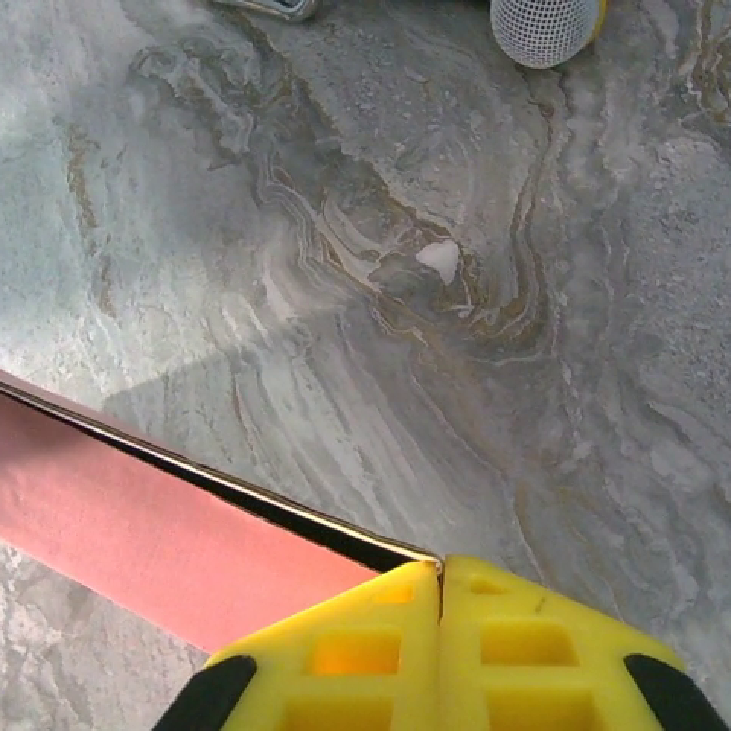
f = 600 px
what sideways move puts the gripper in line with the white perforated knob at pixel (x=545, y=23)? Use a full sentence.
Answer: Measured sideways from the fingers, the position of the white perforated knob at pixel (x=545, y=23) is 4.8 cm to the right.
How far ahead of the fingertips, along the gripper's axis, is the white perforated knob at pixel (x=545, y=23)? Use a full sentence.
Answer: The approach-axis offset between the TCP and the white perforated knob at pixel (x=545, y=23) is 22.3 cm.
